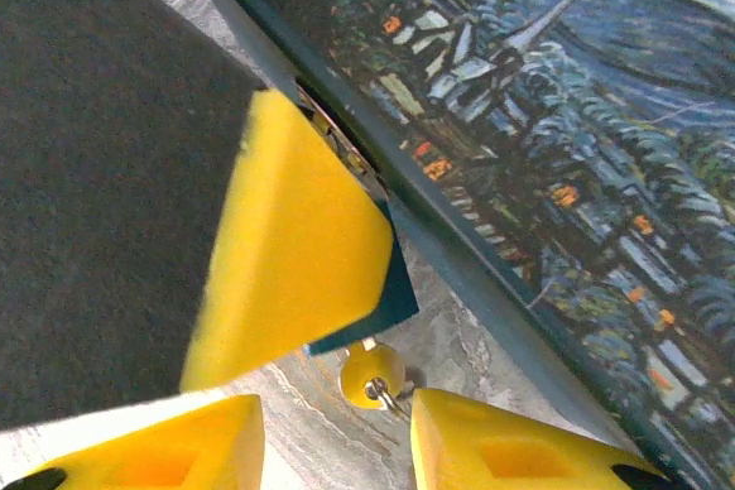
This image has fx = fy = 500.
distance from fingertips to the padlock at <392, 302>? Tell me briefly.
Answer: 1.0 inches away.
